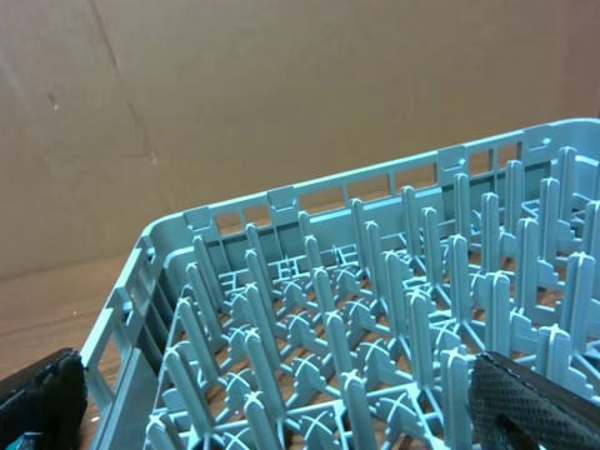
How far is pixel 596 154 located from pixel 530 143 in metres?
0.062

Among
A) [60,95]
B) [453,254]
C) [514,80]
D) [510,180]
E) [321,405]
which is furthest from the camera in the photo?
[514,80]

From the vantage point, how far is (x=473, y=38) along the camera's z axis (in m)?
0.545

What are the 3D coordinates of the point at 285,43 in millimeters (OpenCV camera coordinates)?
(-19, -237, 526)

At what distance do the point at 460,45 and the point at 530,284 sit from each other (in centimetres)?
35.7

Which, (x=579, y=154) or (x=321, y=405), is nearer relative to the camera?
(x=321, y=405)

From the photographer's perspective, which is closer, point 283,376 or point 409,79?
point 283,376

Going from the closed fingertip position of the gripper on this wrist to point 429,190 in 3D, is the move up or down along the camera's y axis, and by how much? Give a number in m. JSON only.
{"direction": "up", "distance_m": 0.072}

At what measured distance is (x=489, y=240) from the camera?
1.228ft

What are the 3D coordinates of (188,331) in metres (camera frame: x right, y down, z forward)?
(-0.085, 0.081, 0.304)

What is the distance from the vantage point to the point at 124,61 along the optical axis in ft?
1.692

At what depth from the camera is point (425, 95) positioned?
0.572m

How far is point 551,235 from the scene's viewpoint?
37.9 centimetres

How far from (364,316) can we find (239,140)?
1.086 feet

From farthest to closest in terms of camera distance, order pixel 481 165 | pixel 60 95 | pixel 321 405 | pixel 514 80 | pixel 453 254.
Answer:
1. pixel 514 80
2. pixel 60 95
3. pixel 481 165
4. pixel 453 254
5. pixel 321 405

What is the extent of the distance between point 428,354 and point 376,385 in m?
0.054

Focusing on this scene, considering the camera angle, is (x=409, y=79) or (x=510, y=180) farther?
(x=409, y=79)

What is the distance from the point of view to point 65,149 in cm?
55.4

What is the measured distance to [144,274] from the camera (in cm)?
37.3

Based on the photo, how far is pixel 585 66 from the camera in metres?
0.573

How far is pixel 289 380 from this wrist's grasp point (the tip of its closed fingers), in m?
0.259

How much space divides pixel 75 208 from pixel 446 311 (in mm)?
531

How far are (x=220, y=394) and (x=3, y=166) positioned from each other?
0.481 m

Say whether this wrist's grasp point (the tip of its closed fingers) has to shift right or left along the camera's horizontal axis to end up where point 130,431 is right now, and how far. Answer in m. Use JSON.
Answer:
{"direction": "left", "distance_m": 0.109}

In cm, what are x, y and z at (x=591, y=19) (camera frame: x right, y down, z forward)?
(38.1, -26.9, 54.8)

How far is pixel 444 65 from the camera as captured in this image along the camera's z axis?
0.557 metres

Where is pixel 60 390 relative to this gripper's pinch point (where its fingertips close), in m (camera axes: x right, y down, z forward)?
(-0.045, 0.001, -0.013)
